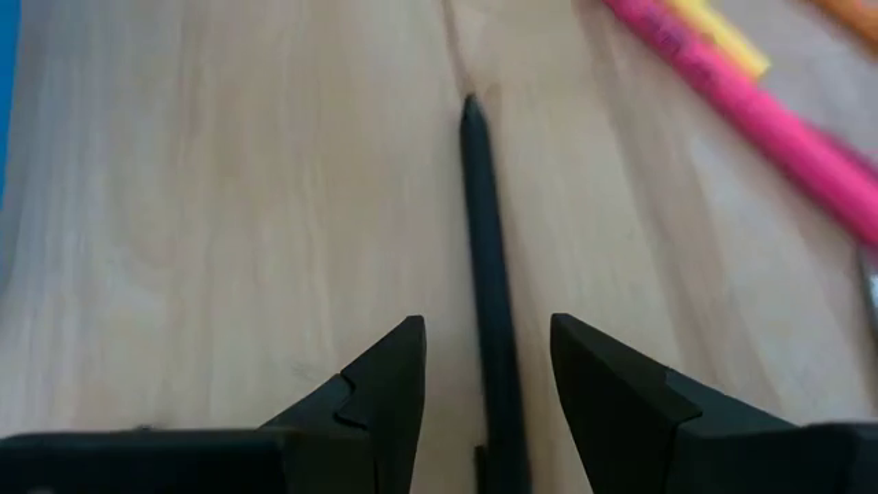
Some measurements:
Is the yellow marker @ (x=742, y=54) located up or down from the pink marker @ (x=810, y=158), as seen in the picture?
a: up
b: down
a: up

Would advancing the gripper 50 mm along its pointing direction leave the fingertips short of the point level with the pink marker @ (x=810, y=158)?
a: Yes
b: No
b: No

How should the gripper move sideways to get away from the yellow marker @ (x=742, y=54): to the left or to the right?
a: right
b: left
b: left

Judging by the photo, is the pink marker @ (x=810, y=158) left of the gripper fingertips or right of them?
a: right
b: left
a: right

